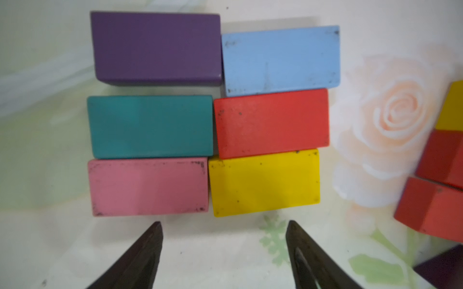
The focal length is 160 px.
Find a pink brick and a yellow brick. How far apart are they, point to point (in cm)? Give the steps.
Pink brick: at (148, 186), depth ≈ 8.3 cm
Yellow brick: at (264, 182), depth ≈ 8.7 cm
Offset across the image ≈ 6.1 cm
Depth offset = 8.7 - 8.3 = 0.4 cm
Straight-line distance = √(offset across the image² + depth offset²) = √(6.1² + 0.4²) = 6.1 cm
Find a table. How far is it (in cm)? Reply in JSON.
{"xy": [49, 245], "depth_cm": 9.8}
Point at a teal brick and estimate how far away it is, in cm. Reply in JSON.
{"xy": [150, 126], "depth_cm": 8.0}
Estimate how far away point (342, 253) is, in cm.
11.2
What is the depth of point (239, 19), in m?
0.092
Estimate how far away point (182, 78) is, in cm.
7.9
